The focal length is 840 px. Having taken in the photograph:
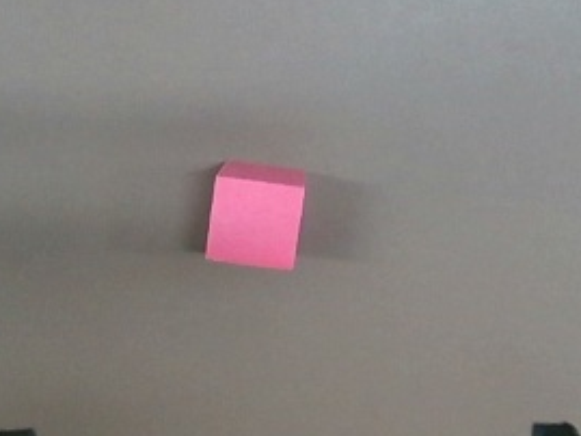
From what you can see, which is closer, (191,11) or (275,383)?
(191,11)

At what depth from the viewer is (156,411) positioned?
26.87 inches

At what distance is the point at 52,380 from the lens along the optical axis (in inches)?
26.79

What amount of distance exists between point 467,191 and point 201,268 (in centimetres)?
21.0

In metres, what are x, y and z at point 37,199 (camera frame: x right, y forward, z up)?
(-0.189, 0.644, 0.015)

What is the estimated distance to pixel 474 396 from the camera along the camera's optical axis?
2.180ft

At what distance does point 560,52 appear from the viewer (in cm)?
59.2

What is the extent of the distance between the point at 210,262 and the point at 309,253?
0.08m

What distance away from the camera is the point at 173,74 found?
0.61 m

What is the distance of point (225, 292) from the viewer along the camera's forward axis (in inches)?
25.77

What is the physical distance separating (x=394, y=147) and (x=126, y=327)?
0.816 ft

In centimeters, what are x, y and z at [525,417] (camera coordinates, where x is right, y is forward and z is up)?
(18.6, 66.7, -15.7)

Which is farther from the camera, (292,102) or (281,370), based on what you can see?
(281,370)

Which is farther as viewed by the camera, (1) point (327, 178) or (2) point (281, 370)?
(2) point (281, 370)

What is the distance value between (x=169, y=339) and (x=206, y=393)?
52mm

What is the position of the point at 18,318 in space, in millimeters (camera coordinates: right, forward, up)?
(-209, 669, -76)

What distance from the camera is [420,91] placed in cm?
60.6

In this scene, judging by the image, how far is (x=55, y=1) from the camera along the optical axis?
604mm

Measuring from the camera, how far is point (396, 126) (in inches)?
24.17

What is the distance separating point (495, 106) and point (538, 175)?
0.205ft

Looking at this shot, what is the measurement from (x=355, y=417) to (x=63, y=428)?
230 mm
